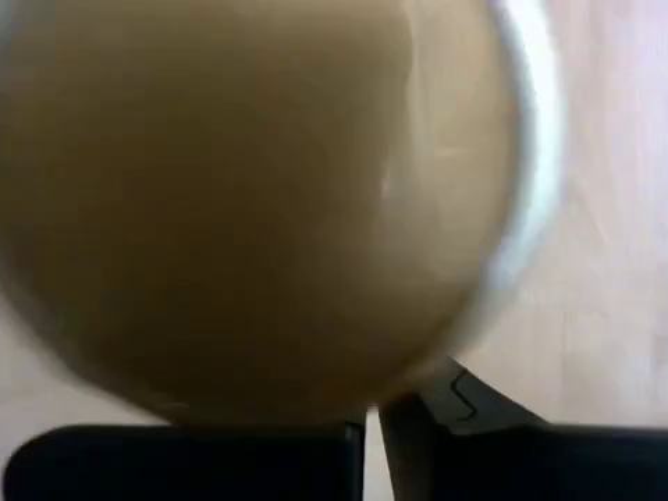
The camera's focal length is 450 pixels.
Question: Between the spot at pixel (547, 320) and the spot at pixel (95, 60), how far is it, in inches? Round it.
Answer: 8 in

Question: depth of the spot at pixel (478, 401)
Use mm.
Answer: 64 mm

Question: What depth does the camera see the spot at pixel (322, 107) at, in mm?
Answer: 149 mm

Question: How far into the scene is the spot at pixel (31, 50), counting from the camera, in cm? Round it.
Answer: 13 cm

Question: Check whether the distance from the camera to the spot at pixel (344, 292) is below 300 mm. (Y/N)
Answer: Y

